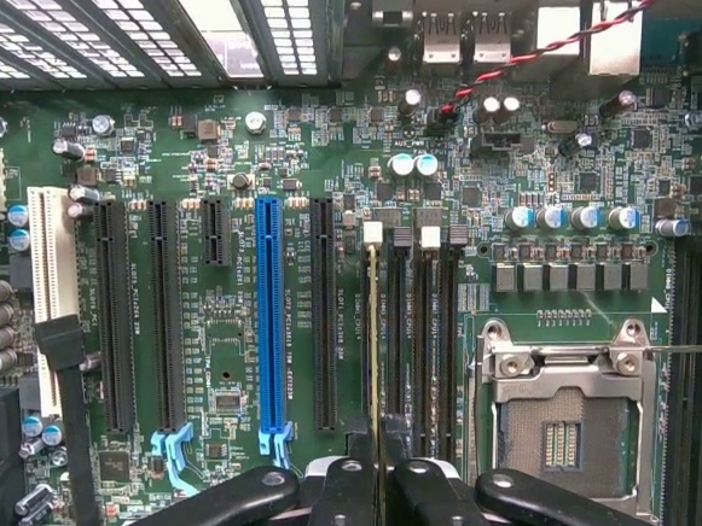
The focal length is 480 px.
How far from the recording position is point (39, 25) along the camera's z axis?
127 mm

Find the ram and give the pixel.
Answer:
[373,339]

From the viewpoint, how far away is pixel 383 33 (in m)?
0.169

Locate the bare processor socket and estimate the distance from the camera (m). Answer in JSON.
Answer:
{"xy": [566, 425], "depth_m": 0.191}

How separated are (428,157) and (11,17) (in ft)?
0.433

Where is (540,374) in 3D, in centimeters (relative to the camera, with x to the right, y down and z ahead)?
(7.4, 4.4, 18.7)

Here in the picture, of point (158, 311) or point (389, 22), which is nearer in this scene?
point (389, 22)

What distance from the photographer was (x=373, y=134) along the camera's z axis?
18.5 centimetres

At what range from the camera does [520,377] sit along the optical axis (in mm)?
188

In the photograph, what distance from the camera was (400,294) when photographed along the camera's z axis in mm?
187

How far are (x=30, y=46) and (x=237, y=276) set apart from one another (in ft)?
0.324

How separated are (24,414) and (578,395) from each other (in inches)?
8.75

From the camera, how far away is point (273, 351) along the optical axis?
0.593ft

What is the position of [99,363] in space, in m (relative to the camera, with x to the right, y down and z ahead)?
(-0.098, 0.039, 0.182)

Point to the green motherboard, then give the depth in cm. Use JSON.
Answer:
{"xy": [247, 135], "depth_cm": 18.4}

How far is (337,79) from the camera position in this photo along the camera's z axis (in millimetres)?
178

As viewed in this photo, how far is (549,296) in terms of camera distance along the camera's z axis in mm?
191

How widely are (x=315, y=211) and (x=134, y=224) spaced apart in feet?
0.236

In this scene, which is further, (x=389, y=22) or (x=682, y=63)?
(x=682, y=63)
